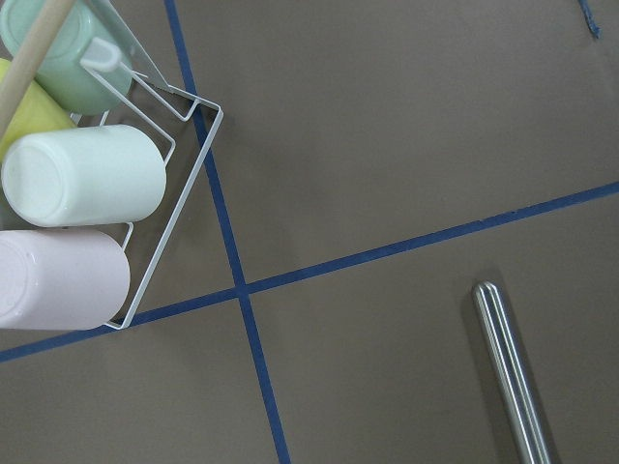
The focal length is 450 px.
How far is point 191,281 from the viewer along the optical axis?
42.2cm

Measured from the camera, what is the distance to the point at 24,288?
26.1cm

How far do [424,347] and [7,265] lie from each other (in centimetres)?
33.0

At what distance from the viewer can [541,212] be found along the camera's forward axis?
0.424 m

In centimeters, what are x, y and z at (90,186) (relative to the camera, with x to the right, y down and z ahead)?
(-13.8, -3.1, 28.2)

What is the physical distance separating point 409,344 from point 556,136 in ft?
0.803

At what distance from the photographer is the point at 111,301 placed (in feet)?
1.054

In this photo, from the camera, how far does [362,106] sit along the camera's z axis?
1.441 feet

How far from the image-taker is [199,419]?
0.407 m

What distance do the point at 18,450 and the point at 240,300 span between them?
0.242 m

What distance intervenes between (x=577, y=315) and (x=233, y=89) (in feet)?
1.277

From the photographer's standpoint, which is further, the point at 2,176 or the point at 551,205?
the point at 551,205

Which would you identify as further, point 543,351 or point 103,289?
point 543,351

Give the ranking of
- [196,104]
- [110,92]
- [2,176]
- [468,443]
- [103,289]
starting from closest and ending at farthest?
1. [2,176]
2. [103,289]
3. [110,92]
4. [468,443]
5. [196,104]

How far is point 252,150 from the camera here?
1.430ft

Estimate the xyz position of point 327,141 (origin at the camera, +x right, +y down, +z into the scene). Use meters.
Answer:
(0.017, -0.090, 0.436)

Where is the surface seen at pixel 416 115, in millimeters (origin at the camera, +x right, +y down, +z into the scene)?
(103, -116, 437)

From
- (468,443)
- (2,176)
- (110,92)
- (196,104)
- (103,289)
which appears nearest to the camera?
(2,176)

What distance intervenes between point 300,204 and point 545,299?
0.244 meters

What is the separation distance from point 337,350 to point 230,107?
254 mm

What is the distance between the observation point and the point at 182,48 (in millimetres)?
449

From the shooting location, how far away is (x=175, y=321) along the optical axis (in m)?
0.417

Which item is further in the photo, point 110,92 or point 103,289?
point 110,92
